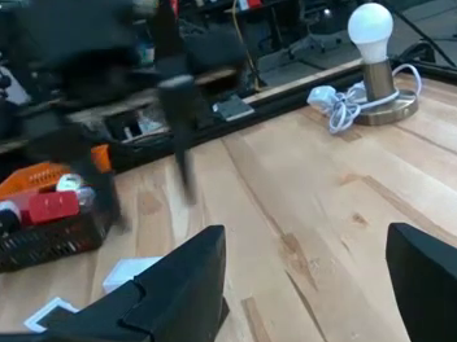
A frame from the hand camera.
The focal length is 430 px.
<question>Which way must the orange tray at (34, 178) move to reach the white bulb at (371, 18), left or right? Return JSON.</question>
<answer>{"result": "right"}</answer>
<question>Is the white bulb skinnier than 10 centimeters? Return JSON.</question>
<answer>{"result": true}</answer>
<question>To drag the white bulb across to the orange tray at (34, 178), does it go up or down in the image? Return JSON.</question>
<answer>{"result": "down"}</answer>
